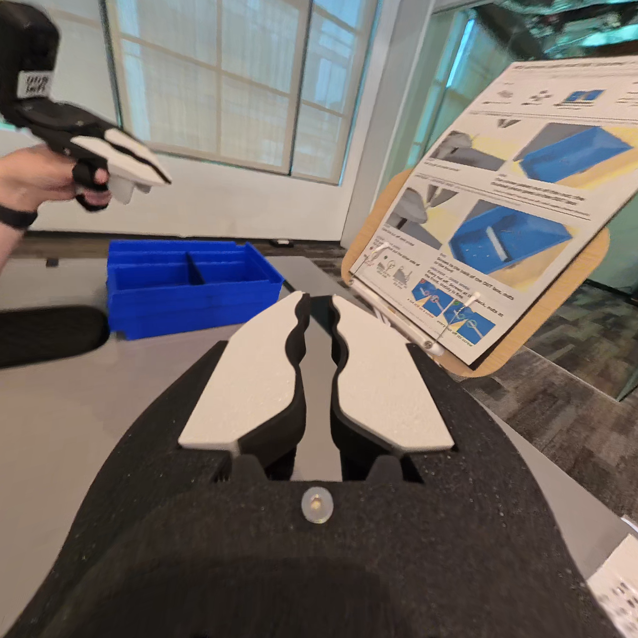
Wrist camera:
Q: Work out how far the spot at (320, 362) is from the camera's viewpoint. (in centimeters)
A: 50.6 cm
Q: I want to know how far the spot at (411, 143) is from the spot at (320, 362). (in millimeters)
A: 3624 mm
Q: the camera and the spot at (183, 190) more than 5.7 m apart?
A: no
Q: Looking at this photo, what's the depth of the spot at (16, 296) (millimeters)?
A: 478 mm
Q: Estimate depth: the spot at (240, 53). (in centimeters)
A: 229.1 cm
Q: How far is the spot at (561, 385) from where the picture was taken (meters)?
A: 1.975 m
